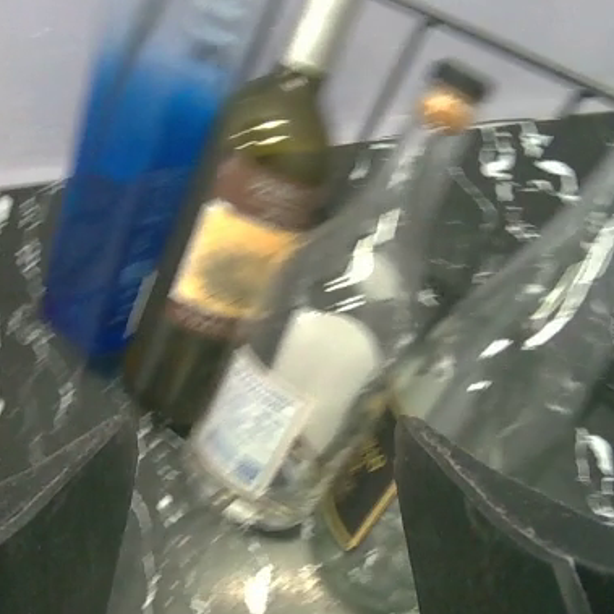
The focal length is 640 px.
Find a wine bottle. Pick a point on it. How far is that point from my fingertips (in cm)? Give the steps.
Where the fingertips would meet: pixel (263, 434), depth ≈ 14.9 cm
Wine bottle: pixel (253, 213), depth ≈ 33.7 cm
Forward = object depth − fingertip depth = 33.7 − 14.9 = 18.8 cm
Right of the fingertips ≈ -0.7 cm
Down from the fingertips ≈ -9.2 cm
Straight-line distance = √(forward² + right² + down²) = √(18.8² + (-0.7)² + (-9.2)²) = 20.9 cm
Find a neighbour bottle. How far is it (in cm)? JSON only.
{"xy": [180, 15], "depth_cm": 33.4}
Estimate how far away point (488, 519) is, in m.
0.09
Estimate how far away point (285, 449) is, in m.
0.33
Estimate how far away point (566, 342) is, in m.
0.28
